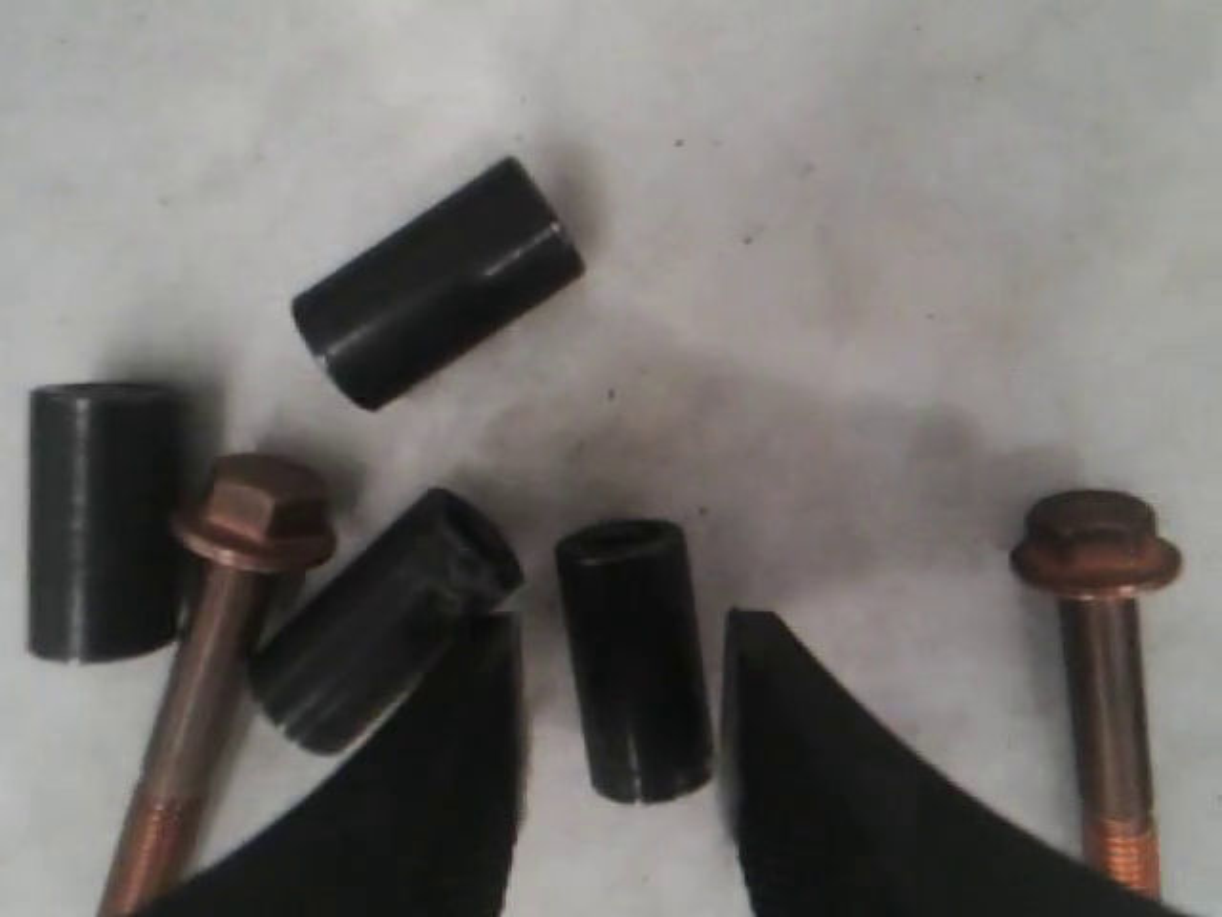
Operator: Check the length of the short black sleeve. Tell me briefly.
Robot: The estimate for the length of the short black sleeve is 37 millimetres.
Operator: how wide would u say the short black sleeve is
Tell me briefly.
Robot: Edge to edge, the short black sleeve spans 17 millimetres.
